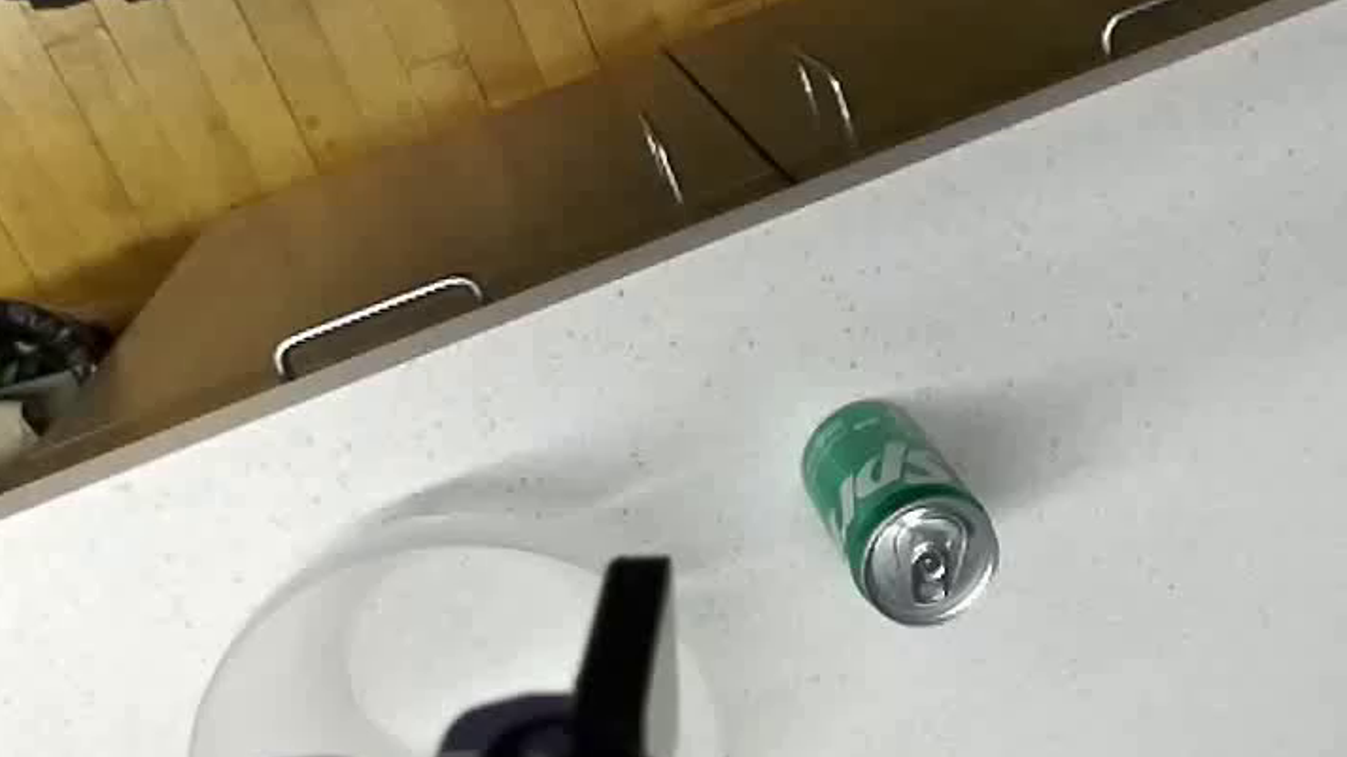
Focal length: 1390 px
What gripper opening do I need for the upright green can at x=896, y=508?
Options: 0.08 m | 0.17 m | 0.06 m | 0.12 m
0.06 m
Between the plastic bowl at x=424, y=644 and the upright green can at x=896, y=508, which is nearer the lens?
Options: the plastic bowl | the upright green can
the upright green can
